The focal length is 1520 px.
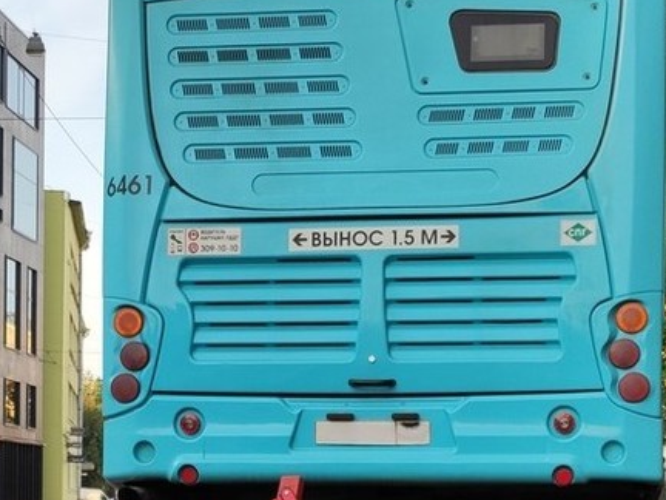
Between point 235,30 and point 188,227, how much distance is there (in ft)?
3.83

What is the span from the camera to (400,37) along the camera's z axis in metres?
8.46

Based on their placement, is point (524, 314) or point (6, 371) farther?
point (6, 371)

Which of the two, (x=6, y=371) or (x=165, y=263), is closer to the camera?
(x=165, y=263)

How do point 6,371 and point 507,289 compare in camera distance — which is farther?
point 6,371

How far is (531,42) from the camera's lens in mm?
8404

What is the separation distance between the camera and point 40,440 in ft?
220

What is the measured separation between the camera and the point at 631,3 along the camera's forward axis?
8.38m

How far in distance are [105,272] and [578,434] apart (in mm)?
2707

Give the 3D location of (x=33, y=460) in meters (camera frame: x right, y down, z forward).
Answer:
(-13.07, 9.17, 65.92)

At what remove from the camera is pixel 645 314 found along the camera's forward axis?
315 inches

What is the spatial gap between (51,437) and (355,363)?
65.8 meters

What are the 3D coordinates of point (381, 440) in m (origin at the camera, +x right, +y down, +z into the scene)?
(0.26, 1.01, 8.01)

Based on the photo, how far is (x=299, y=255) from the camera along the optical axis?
8204mm

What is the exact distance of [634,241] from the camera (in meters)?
8.03

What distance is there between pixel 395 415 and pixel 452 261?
876 millimetres

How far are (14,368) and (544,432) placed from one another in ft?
189

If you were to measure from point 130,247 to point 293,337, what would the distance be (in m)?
1.03

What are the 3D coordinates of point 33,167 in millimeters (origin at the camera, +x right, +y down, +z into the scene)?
(-12935, -3555, 65562)

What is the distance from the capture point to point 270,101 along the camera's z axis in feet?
27.7

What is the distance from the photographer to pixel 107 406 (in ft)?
26.9
